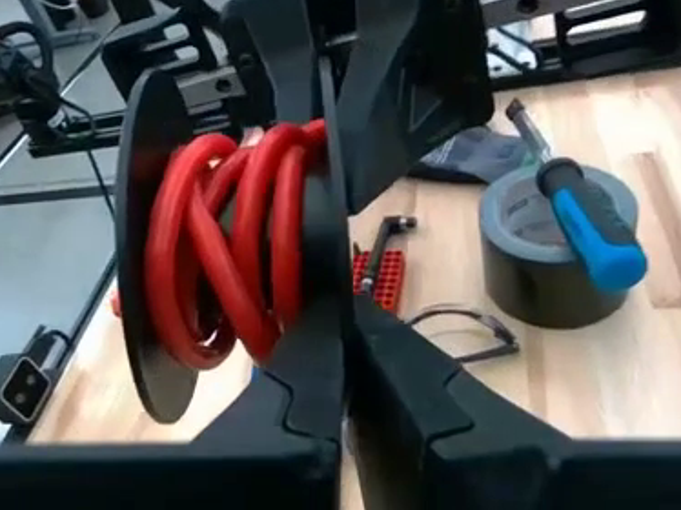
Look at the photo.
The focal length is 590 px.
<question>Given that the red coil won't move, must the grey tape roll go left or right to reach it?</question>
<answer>left</answer>
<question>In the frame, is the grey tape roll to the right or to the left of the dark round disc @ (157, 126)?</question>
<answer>right</answer>
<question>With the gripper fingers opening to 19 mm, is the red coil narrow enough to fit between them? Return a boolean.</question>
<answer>false</answer>
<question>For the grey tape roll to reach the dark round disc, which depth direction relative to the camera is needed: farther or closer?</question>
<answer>closer</answer>
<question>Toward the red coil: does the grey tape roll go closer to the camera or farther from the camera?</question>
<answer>closer</answer>
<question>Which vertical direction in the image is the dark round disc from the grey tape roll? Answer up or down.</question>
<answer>up</answer>
